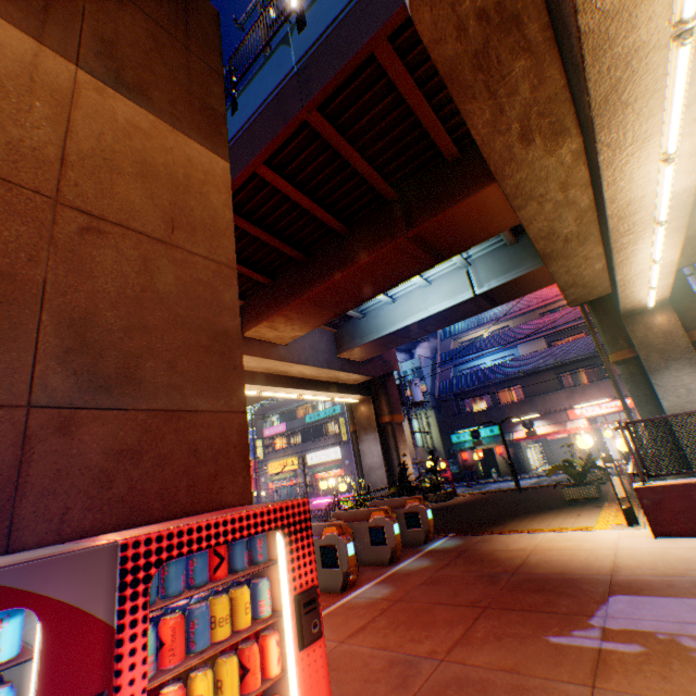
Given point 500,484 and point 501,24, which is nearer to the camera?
point 501,24

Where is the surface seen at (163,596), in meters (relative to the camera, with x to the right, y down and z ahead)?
(-0.89, 1.20, 1.68)

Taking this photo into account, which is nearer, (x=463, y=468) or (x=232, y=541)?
(x=232, y=541)

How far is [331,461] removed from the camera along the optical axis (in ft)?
131

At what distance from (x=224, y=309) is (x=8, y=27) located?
2632mm

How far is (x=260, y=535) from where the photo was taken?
2129mm

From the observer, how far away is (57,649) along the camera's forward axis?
1.22 m

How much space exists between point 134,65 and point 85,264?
250 centimetres

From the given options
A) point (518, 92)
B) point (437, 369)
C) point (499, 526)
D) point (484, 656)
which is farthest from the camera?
point (437, 369)

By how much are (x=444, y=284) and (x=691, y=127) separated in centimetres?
902

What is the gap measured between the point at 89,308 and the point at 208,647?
2227 mm

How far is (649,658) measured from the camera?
11.0 ft

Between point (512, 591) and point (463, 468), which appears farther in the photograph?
point (463, 468)

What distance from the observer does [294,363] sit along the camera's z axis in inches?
581

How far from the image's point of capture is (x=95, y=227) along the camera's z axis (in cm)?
268

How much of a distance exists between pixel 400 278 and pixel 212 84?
302 inches

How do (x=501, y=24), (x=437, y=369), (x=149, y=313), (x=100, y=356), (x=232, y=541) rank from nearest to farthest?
(x=232, y=541) → (x=100, y=356) → (x=149, y=313) → (x=501, y=24) → (x=437, y=369)

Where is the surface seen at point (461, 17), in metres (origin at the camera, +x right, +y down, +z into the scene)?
(1.52, -4.42, 4.66)

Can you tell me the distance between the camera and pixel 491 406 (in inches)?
1122

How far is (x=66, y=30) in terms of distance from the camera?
10.1 ft

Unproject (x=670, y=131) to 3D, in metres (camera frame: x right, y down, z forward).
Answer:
(4.83, -3.25, 5.21)

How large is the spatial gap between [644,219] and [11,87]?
10.3 m

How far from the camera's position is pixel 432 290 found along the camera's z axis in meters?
14.5
